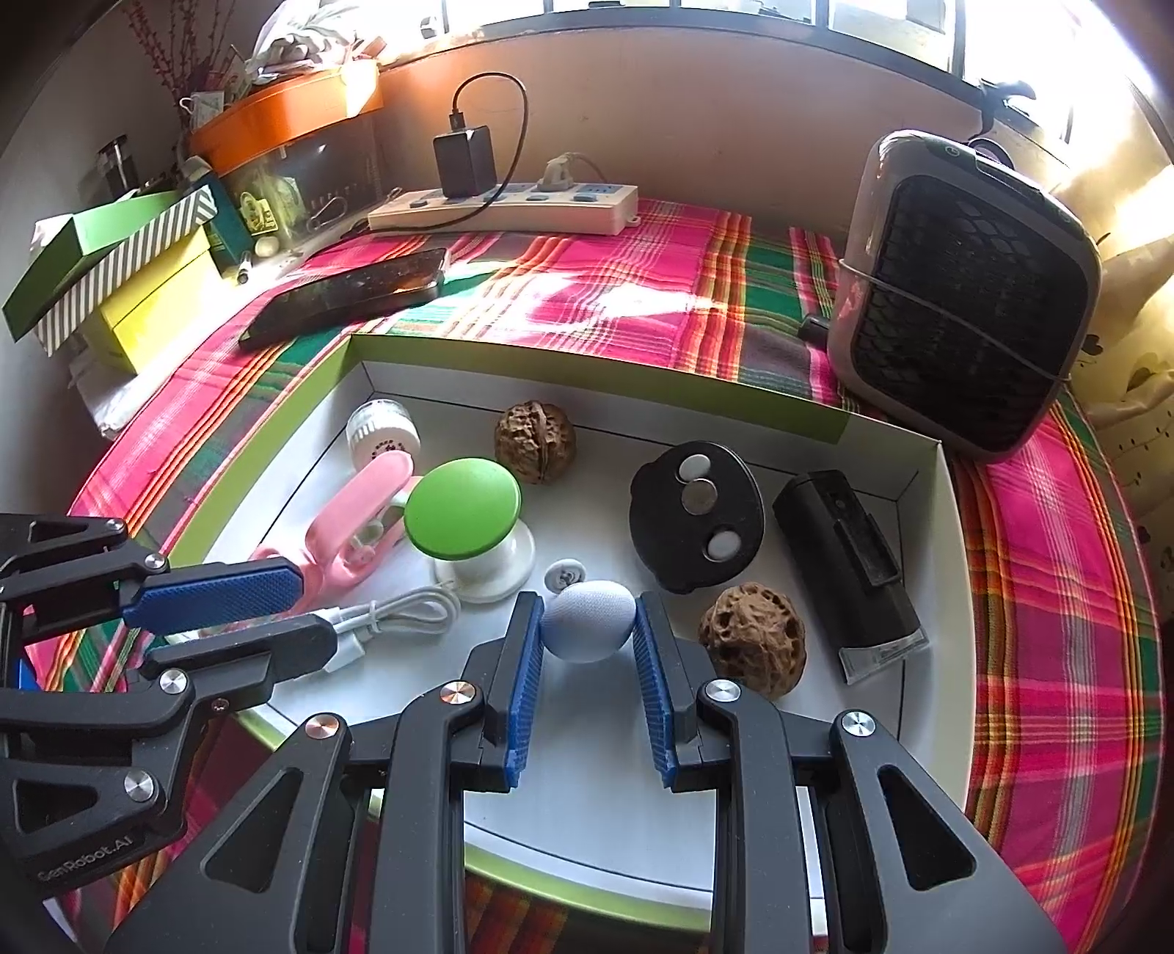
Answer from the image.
Operator: Would a 40 millimeters slot accommodate the little grey egg widthwise?
Robot: Yes.
Operator: Next, the distance between the big white box @ [947, 528] and the green button @ [463, 505]. (in mm) Digits only.
Robot: 144
Operator: Please tell me the depth of the green button as seen from the camera. (in mm) Digits only.
Robot: 118
